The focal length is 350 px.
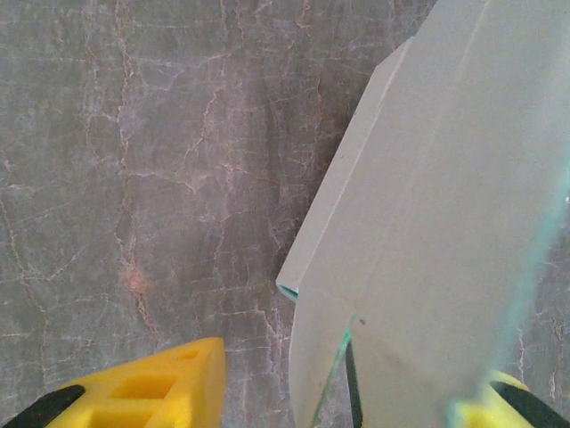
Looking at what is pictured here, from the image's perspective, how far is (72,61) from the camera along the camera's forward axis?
20.3cm

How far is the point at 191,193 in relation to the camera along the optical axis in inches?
8.23

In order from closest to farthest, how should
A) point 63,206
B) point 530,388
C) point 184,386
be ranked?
point 184,386
point 63,206
point 530,388

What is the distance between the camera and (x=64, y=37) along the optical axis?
0.203 meters

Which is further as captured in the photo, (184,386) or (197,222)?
(197,222)

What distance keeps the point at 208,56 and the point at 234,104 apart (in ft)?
0.113

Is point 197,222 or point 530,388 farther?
point 530,388

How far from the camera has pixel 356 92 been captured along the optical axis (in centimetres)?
23.6

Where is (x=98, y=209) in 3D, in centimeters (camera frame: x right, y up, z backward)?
(-10.4, 0.3, -19.8)

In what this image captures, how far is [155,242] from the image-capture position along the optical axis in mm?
203

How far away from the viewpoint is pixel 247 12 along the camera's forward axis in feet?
0.742

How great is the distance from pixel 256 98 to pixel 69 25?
0.117 meters

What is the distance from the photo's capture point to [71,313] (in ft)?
0.626

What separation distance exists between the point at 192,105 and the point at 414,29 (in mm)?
167

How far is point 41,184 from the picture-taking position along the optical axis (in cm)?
19.4

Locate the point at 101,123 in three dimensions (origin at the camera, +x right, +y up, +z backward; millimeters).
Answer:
(-105, 53, -203)

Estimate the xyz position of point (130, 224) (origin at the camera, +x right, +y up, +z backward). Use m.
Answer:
(-0.086, -0.005, -0.201)

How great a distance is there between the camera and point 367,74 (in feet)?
0.783

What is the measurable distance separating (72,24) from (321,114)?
15.8 cm

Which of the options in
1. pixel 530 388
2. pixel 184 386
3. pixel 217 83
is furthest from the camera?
pixel 530 388

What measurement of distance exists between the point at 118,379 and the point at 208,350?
2.0cm

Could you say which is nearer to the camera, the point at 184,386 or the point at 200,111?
the point at 184,386

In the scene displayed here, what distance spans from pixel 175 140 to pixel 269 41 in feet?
0.295
